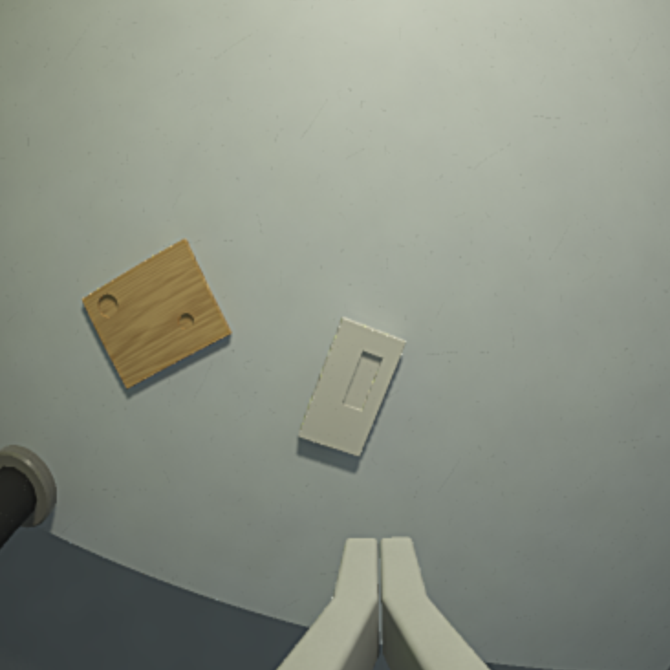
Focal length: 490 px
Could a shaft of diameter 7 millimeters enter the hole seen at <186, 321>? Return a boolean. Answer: True
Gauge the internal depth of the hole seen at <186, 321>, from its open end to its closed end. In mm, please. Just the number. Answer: 4
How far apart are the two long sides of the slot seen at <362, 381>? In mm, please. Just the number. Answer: 20
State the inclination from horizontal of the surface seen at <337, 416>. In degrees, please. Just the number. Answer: 1
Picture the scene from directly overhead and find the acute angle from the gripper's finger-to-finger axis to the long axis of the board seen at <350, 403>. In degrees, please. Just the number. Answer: 67
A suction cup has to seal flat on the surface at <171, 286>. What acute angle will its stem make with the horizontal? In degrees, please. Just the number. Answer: 90
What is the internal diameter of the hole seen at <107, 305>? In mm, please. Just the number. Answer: 21
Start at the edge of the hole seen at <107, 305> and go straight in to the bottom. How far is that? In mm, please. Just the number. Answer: 4
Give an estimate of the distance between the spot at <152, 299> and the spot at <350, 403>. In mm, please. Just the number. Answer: 200
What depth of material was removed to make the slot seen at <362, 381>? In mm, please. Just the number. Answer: 5
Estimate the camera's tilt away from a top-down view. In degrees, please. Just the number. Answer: 9
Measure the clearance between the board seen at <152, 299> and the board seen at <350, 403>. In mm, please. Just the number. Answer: 87
